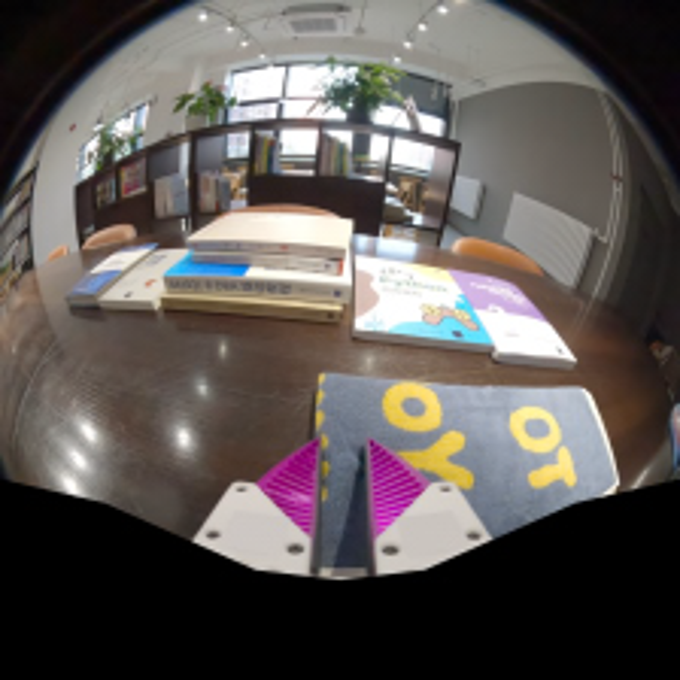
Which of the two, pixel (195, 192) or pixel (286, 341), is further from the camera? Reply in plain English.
Comparing pixel (195, 192) with pixel (286, 341), the object at greater depth is pixel (195, 192).

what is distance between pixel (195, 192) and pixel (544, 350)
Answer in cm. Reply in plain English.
A straight line from pixel (195, 192) to pixel (544, 350) would be 173.7 cm long.

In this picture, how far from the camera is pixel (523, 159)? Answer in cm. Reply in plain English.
The photo places pixel (523, 159) at a depth of 211.0 cm.

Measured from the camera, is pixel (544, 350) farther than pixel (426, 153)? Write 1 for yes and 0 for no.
0

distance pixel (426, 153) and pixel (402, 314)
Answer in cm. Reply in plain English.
Taking depth into account, pixel (426, 153) and pixel (402, 314) are 565.9 cm apart.

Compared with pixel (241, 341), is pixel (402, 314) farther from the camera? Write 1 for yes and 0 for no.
1

